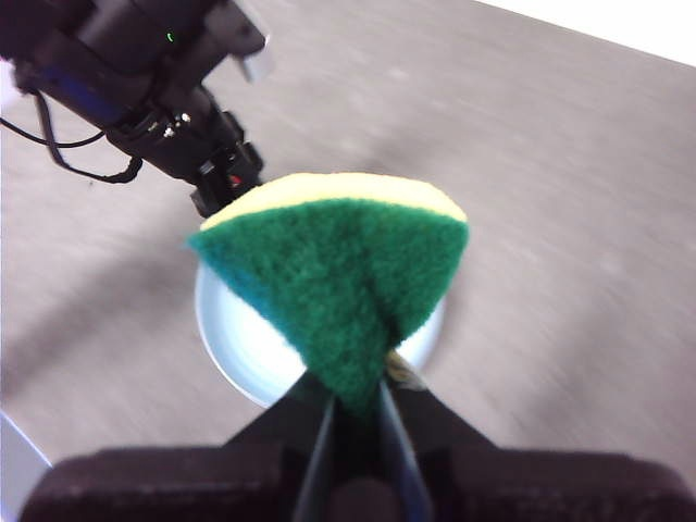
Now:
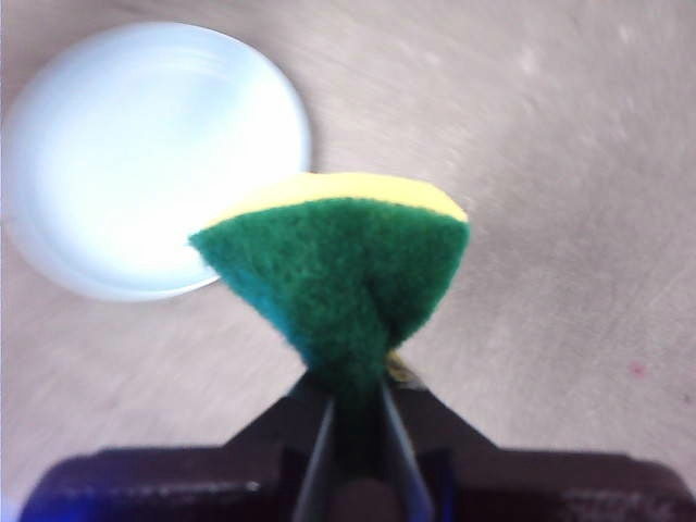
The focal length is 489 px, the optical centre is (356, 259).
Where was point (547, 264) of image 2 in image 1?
[646, 438]
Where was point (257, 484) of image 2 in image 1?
on the gripper
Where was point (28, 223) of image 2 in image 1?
[228, 336]
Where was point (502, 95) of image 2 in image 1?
[604, 287]
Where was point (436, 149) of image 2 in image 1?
[545, 323]
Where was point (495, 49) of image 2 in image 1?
[598, 251]
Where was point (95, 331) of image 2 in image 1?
hidden
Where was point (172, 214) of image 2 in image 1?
hidden
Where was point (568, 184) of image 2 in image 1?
[665, 369]
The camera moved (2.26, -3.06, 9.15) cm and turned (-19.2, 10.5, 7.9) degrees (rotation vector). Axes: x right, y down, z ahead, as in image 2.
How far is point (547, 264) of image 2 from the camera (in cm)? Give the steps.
In image 1: (646, 438)
Lens distortion: small
Without the rotation = (646, 438) rotated by (19.2, -10.5, -7.9) degrees = (533, 230)
Disparity in y = 230 - 264 = -34 px
Pixels from centre = 230 - 259 = -29 px
Depth = (focal length · move down - pixels from centre · move ahead) / disparity = (489 · (-3.06) - (-29) · 9.15) / (-34) = (-1496.34 - (-265.35)) / (-34) = -1230.99 / (-34) = 36.2 cm
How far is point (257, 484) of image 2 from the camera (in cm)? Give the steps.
In image 1: it moves with the camera, so can't triangulate
Estimated depth ≈ 5.3 cm
